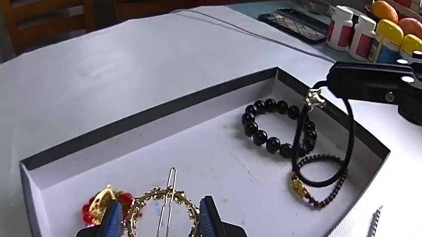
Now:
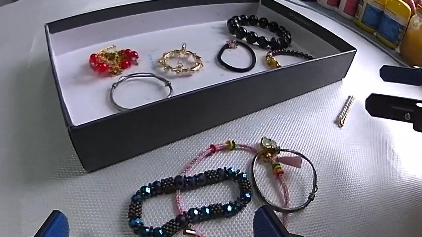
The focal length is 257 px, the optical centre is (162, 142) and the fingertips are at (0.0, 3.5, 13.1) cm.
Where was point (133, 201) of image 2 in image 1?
out of view
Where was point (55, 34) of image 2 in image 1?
[35, 170]
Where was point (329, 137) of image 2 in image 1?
out of view
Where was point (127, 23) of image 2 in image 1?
[120, 142]
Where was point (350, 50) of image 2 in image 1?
[384, 152]
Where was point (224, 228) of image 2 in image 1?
out of view
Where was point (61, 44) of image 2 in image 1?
[45, 177]
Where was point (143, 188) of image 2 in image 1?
out of view
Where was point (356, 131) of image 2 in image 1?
out of view
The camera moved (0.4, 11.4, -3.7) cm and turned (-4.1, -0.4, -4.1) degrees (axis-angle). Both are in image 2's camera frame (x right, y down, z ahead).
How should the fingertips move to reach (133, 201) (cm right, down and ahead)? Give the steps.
Match in image 1: out of view, so can't triangulate
Depth by eye ≈ 14.0 cm
Right of the camera = (x - centre x) * depth / focal length = (133 - 162) * 14.0 / 257 = -1.6 cm
Down from the camera = (y - centre y) * depth / focal length = (201 - 142) * 14.0 / 257 = 3.2 cm
Offset = (right, down, depth) - fingertips = (-1.6, 3.2, 14.0) - (0.0, 3.5, 13.1) = (-1.6, -0.3, 0.9) cm
Would the fingertips close on that exact spot? maybe
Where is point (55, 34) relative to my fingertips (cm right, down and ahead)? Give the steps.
Match in image 1: (35, 170)
Lens distortion: too large to triangulate
Depth by eye ≈ 23.6 cm
Right of the camera ≈ -11.1 cm
Down from the camera ≈ -11.3 cm
Offset = (right, down, depth) - fingertips = (-11.1, -11.3, 23.6) - (0.0, 3.5, 13.1) = (-11.1, -14.8, 10.5) cm
Would the fingertips close on that exact spot? no
